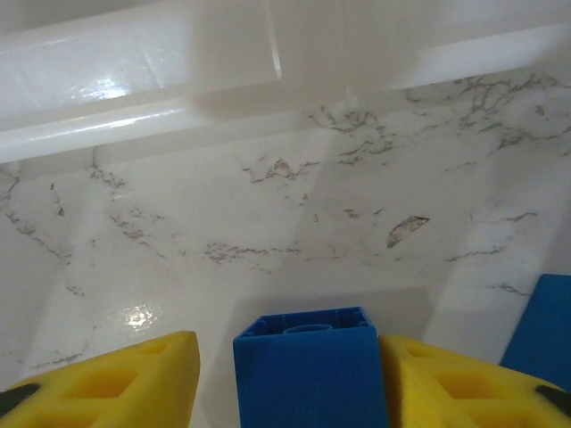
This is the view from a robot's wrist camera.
range to the blue brick at (308,374)	74 millimeters
depth reading for the point at (456,161)	107 millimeters
camera range to the point at (483,69)	107 millimeters
the point at (439,200) depth from viewpoint	106 millimeters
measured distance the point at (483,69) to the blue brick at (308,374)	102 millimeters
the point at (242,315) → the point at (439,200) length	70 millimeters
